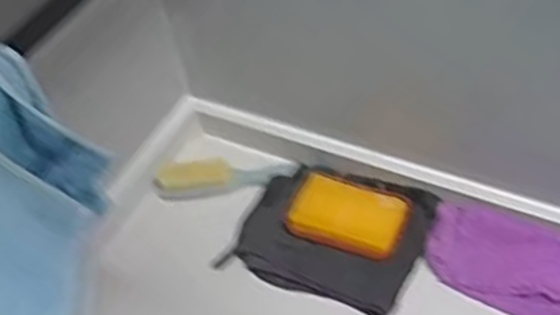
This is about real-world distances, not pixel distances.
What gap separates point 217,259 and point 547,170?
1.109 ft

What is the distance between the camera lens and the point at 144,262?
32.92 inches

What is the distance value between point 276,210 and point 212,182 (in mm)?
90

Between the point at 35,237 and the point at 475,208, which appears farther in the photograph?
the point at 475,208

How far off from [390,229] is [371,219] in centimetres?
2.1

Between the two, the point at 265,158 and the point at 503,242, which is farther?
the point at 265,158

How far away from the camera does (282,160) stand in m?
0.905

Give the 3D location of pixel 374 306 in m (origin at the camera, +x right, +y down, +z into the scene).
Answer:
(0.091, 0.143, 0.749)

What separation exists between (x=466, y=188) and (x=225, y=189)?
0.266 meters

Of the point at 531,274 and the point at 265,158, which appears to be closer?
the point at 531,274

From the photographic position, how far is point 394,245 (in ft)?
2.548

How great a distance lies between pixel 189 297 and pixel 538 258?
352 millimetres

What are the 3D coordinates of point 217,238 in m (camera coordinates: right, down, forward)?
(-0.065, 0.086, 0.836)

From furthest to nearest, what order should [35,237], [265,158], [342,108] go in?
[265,158] → [342,108] → [35,237]

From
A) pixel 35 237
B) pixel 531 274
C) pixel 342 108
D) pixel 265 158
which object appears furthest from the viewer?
pixel 265 158

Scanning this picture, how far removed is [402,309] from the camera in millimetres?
743

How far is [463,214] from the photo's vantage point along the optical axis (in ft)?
2.560

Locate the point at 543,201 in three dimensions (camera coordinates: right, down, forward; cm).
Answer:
(25.3, 4.2, 74.2)

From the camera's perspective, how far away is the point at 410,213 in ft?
2.622

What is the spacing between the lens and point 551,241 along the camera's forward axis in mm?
743

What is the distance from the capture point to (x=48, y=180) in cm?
58.7

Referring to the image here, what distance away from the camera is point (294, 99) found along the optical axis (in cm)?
87.3

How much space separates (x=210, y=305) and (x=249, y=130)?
0.208 metres
